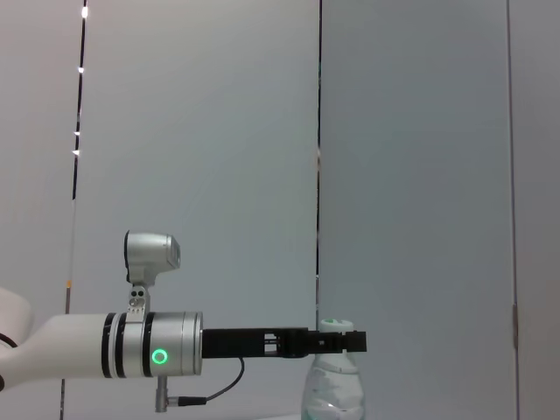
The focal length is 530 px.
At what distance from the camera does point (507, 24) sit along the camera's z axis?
610mm

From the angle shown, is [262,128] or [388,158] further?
[262,128]

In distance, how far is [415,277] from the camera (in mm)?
719

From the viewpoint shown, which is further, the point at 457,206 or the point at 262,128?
the point at 262,128

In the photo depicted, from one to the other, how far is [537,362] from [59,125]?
692 mm

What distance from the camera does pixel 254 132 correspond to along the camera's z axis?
90.1 centimetres

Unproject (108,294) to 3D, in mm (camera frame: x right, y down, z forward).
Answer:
(-264, 124, 794)

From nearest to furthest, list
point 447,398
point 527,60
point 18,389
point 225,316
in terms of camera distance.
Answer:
point 527,60 → point 447,398 → point 18,389 → point 225,316

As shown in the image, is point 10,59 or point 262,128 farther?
point 262,128

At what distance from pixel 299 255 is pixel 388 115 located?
28.7 centimetres

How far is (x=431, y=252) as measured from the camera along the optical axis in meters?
0.693

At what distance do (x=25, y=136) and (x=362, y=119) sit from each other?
0.499m

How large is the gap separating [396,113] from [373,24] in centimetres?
16.3

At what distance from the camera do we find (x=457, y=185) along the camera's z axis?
66.2 centimetres

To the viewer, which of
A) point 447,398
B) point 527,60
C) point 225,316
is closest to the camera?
point 527,60

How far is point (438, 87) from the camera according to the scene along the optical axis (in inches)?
27.48

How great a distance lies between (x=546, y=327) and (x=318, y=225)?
45.3 centimetres

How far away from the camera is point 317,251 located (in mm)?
933

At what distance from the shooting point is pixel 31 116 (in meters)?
0.764

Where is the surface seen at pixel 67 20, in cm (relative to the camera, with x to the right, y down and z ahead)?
(-32.4, -28.4, 79.7)

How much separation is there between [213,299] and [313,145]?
32.1cm

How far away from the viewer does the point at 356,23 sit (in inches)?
34.25

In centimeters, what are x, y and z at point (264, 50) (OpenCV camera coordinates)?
(-3.7, -27.8, 91.8)
